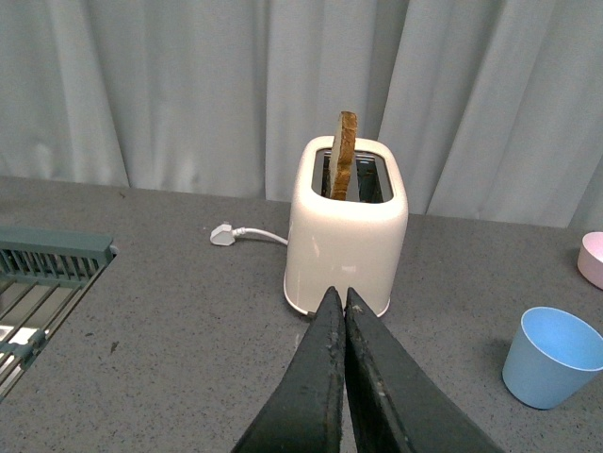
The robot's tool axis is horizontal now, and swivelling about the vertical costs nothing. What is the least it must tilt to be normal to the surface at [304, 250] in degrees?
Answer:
3
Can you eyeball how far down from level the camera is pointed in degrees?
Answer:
33
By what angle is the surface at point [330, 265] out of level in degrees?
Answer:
88
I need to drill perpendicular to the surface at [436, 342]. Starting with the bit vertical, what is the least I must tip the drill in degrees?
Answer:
0
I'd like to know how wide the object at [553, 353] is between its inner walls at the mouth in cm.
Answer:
7.2
